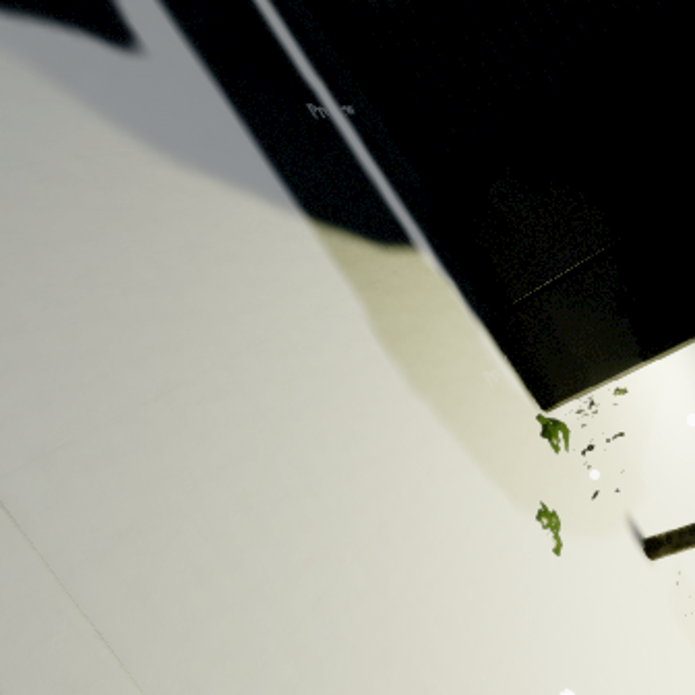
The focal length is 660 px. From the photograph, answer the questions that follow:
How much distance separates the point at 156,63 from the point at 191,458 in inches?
101

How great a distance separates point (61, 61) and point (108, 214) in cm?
95

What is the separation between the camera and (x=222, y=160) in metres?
4.36

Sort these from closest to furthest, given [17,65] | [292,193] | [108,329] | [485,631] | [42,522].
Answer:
[42,522], [108,329], [17,65], [485,631], [292,193]

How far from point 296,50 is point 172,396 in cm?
356

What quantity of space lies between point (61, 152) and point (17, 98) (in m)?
0.31

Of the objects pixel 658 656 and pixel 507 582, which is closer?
pixel 507 582

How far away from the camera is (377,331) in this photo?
462 cm

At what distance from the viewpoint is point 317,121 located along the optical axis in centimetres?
534

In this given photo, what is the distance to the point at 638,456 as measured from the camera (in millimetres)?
7066

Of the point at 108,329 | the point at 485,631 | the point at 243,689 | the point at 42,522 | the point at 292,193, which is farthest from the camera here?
the point at 292,193

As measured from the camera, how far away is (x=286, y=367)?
3898 mm

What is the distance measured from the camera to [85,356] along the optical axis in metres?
3.14

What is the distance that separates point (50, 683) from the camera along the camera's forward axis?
2.47 metres

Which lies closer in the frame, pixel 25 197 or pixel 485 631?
pixel 25 197

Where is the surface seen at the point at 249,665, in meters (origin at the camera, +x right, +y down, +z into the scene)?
(-0.40, 1.36, 2.96)

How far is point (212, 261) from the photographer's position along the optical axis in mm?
3893

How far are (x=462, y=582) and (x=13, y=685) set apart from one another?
247 cm

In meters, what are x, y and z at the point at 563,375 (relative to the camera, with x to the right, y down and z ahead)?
(1.87, 0.24, 5.48)

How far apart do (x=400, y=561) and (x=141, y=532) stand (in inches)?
59.1

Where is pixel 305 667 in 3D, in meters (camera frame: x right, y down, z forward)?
(-0.18, 1.47, 3.12)

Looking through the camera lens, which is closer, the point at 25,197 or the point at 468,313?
the point at 25,197

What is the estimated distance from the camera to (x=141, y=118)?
4.06 meters
